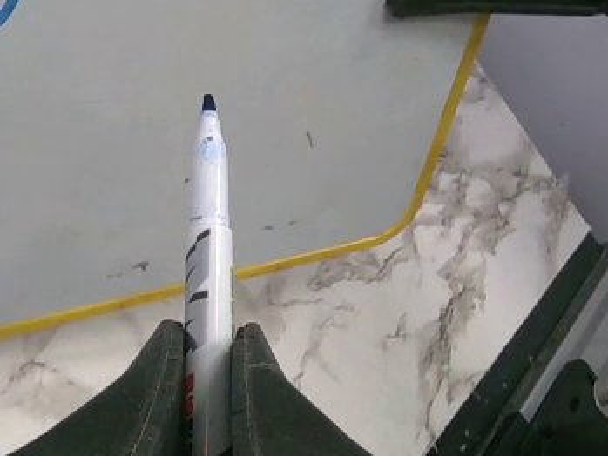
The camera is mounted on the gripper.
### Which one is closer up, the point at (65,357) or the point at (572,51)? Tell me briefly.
The point at (65,357), I think.

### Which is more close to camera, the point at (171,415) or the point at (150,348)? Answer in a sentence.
It's the point at (171,415).

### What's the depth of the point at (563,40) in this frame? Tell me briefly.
About 644 millimeters.

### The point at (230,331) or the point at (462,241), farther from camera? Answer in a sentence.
The point at (462,241), it's more distant.

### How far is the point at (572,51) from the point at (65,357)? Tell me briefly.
Approximately 543 millimeters.

